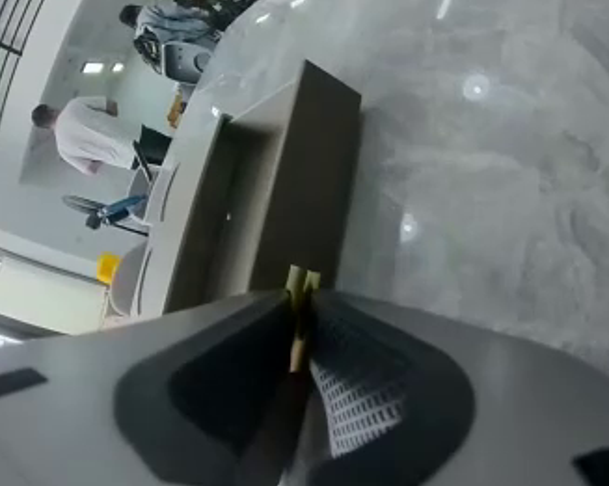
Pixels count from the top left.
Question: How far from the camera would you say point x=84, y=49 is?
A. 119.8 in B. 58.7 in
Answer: A

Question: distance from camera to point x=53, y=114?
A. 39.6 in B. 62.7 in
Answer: B

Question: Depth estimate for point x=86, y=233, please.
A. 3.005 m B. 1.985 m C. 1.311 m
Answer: A

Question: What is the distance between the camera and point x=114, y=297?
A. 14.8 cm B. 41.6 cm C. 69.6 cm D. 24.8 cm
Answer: C

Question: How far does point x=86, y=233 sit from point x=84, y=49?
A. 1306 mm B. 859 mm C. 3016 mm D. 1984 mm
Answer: C

